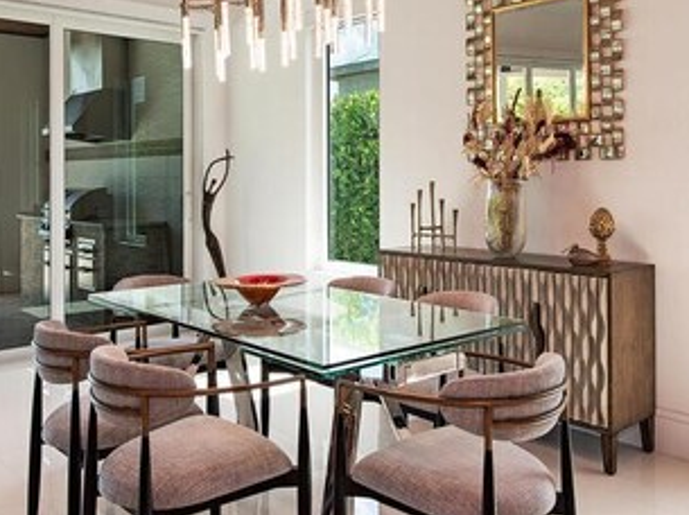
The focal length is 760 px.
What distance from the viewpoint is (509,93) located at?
408cm

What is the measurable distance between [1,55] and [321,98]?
2267 millimetres

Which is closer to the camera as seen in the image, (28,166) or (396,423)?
(396,423)

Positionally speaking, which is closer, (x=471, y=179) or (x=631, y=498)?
(x=631, y=498)

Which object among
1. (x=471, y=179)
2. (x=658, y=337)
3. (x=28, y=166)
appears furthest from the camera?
(x=28, y=166)

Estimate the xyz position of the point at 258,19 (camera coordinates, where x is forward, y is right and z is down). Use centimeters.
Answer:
(249, -29, -81)

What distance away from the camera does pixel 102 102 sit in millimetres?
5686

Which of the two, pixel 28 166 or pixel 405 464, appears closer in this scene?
pixel 405 464

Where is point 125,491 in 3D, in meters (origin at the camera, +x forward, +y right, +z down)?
(2.16, -0.60, 0.63)

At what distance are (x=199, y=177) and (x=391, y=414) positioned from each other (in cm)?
389

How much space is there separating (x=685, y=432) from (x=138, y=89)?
4475 millimetres

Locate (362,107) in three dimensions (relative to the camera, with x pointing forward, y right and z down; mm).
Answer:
(5304, 128, -1076)

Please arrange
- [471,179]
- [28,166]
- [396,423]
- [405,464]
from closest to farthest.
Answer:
[405,464]
[396,423]
[471,179]
[28,166]

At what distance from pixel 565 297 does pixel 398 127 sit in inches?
69.7

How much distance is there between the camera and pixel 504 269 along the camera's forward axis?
3712 mm

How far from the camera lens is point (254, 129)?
20.1ft

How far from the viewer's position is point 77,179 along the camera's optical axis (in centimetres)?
558

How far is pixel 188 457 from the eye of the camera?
221 centimetres

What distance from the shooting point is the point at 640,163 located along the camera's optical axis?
3.59m

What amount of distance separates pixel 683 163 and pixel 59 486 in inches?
120

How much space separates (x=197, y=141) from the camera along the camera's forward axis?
6.28 meters

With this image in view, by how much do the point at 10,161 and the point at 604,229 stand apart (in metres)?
3.95

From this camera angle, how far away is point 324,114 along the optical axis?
5.65 m
